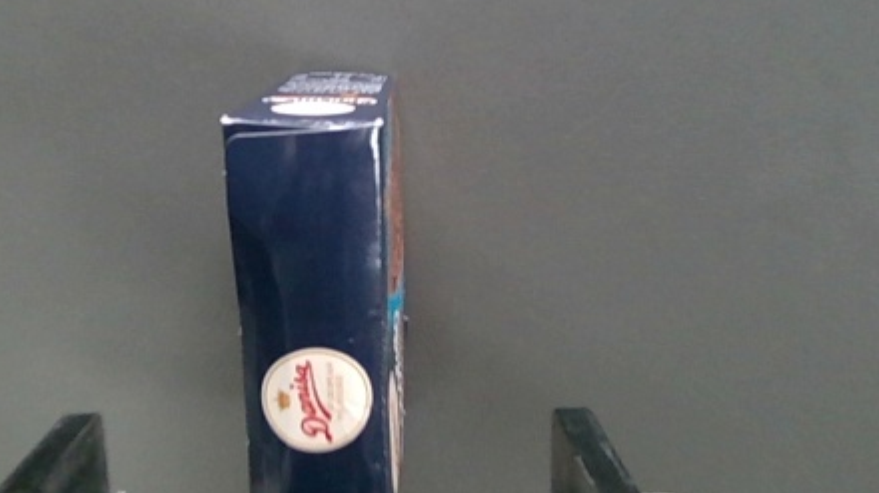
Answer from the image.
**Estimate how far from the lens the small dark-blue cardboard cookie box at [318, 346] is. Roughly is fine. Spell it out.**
eight inches

